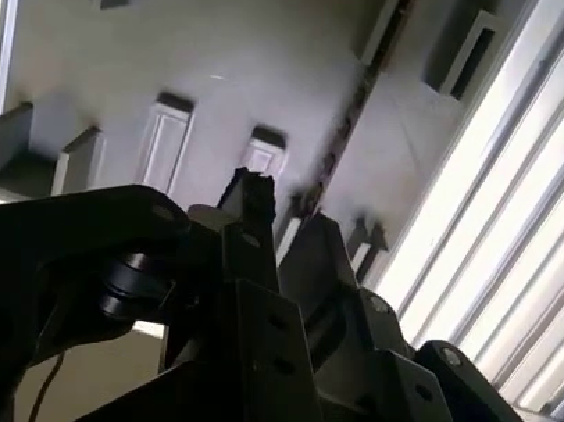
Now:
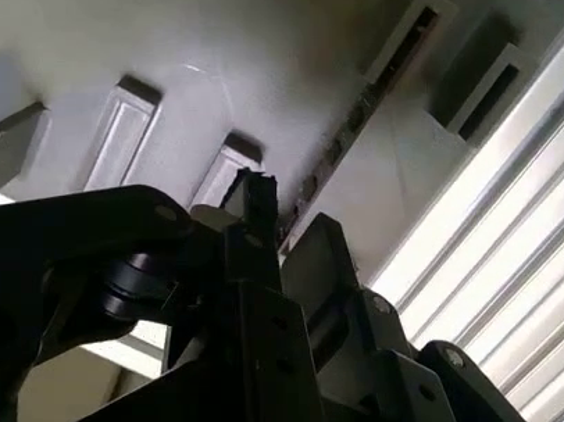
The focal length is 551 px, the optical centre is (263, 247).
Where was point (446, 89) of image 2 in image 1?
[435, 59]
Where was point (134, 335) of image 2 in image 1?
hidden
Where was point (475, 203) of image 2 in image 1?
[482, 156]
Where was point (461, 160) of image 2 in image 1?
[462, 118]
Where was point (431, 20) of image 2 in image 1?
[409, 2]
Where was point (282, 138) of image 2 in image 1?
[300, 124]
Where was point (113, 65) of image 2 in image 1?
[150, 86]
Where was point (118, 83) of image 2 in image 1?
[156, 100]
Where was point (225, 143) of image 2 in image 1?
[253, 136]
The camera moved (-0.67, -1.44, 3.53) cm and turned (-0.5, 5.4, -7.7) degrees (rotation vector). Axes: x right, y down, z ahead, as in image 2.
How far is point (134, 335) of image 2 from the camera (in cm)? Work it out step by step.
In image 1: hidden, so can't triangulate
Depth by eye ≈ 28.3 cm
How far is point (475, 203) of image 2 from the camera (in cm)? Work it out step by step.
In image 1: (482, 156)
Lens distortion: small
With the camera's turn undone = (482, 156) rotated by (0.5, -5.4, 7.7) degrees = (434, 180)
Disparity in x = 434 - 475 = -41 px
Pixels from centre = 434 - 263 = 171 px
Depth = (focal length · move right - pixels from centre · move ahead) / disparity = (551 · (-0.67) - 171 · 3.53) / (-41) = (-369.17 - 603.63) / (-41) = -972.8 / (-41) = 23.7 cm
